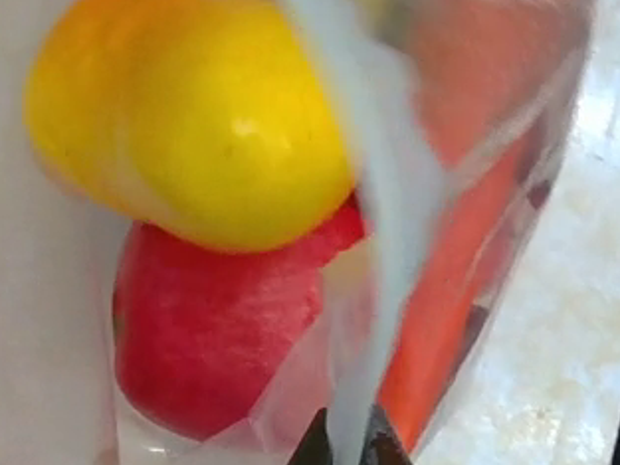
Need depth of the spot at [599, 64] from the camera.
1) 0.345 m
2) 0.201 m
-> 1
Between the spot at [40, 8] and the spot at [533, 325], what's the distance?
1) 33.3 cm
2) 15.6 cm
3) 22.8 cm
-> 3
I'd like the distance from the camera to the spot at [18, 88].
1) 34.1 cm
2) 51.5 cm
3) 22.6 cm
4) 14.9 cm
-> 1
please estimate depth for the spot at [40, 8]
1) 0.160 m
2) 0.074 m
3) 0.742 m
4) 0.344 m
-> 4
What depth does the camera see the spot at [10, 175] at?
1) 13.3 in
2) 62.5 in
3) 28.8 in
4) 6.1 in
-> 1
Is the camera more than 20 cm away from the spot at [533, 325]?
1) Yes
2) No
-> 1
